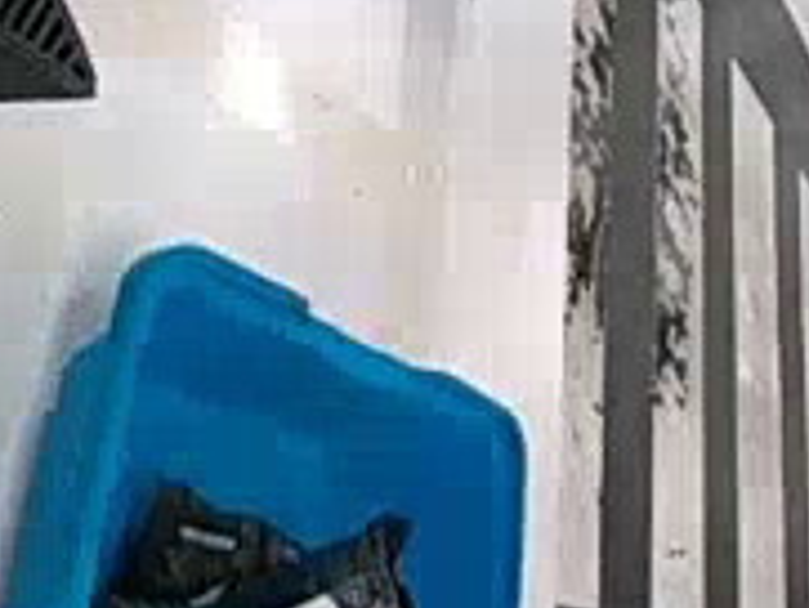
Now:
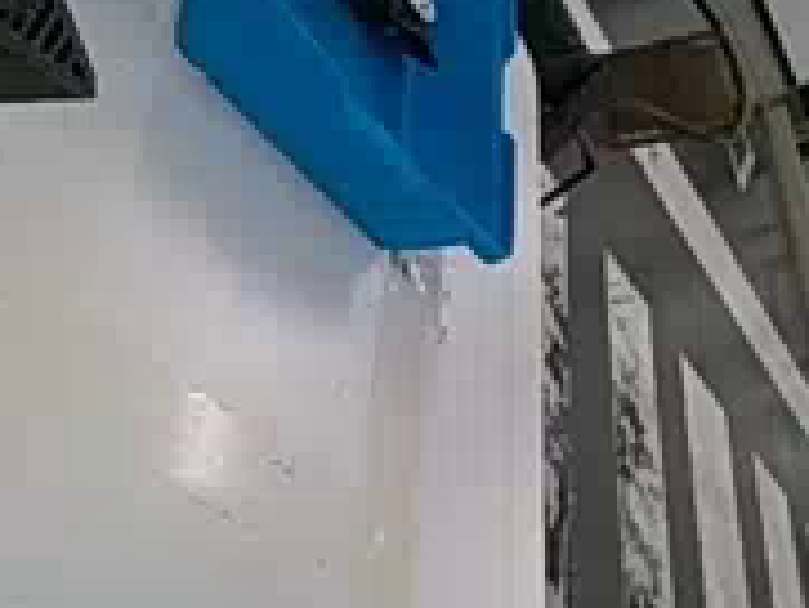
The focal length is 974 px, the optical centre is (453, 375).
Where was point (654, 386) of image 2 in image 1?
[701, 95]
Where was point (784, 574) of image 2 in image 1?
out of view
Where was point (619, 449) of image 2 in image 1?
[659, 156]
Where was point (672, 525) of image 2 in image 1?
[708, 235]
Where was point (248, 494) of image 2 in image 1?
[290, 123]
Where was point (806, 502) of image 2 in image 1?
out of view
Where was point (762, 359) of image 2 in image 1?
out of view
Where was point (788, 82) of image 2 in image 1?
out of view
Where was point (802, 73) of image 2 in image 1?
out of view
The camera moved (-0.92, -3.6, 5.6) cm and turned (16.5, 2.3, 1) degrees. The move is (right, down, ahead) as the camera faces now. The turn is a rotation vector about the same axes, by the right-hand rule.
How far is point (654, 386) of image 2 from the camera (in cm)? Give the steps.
In image 1: (701, 95)
Lens distortion: small
With the camera's turn undone = (701, 95) rotated by (-16.5, -2.3, -1) degrees = (648, 380)
Parallax in x = 648 - 654 = -6 px, too small to triangulate
Estimated depth: about 363.3 cm
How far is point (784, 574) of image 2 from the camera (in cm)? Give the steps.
In image 1: out of view, so can't triangulate
Estimated depth: about 461.3 cm
